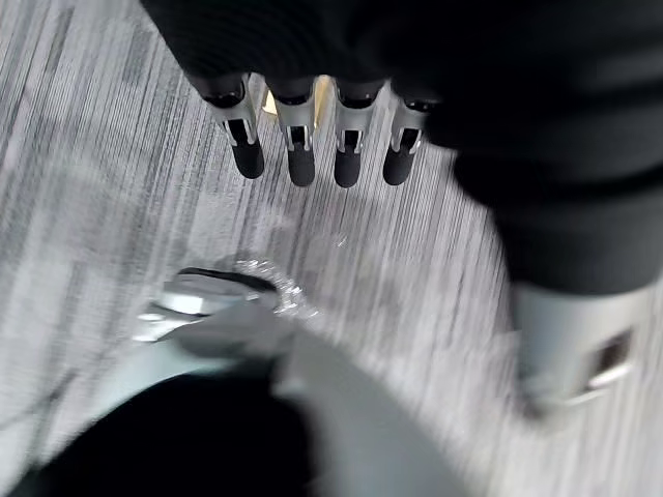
Q1. Depth-wise, which is further back, point (142, 95) or point (209, 368)?
A1. point (142, 95)

Q2. How far is point (585, 463) from where the picture was taken (centimeters)?
A2. 73.6 cm

Q3. If you stretched a string from point (469, 462) straight to point (209, 368), how long would it be (centimeters)?
A3. 69.5 cm

Q4. Depth reading at point (405, 256) (centimeters)?
A4. 63.0 cm

